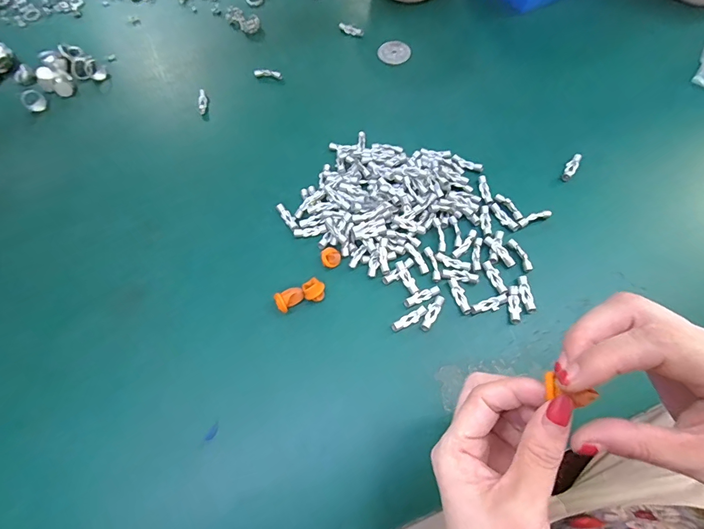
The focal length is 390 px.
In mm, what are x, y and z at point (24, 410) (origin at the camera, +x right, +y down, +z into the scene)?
(-293, 130, 345)

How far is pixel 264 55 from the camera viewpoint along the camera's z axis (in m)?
0.523

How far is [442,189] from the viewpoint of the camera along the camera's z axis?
41.0 cm

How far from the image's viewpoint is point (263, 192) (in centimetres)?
43.2

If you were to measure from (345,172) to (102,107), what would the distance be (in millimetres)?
335

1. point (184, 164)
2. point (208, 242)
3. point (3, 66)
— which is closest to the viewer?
point (208, 242)

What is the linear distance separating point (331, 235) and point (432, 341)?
0.474ft

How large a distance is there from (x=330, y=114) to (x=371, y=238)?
18.5 cm

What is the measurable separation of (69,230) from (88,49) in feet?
0.955

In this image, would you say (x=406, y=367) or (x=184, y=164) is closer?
(x=406, y=367)

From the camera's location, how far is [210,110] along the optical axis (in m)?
0.487

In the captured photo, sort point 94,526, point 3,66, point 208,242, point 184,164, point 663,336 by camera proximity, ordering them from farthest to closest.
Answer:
point 3,66 → point 184,164 → point 208,242 → point 94,526 → point 663,336

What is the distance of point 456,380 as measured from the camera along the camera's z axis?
33.4 centimetres

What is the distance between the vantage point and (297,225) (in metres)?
0.403

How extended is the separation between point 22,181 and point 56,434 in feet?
0.946

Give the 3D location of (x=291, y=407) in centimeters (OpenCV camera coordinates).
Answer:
(-5.3, 12.6, 34.1)

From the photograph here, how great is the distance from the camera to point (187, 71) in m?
0.519

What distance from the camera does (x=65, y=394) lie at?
0.355 meters

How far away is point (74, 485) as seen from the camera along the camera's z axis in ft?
1.069

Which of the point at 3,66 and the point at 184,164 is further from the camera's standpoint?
the point at 3,66

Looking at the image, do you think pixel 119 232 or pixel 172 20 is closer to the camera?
pixel 119 232

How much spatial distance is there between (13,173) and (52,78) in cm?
14.5

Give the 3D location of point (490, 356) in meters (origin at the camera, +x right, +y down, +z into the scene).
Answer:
(0.123, 0.081, 0.342)
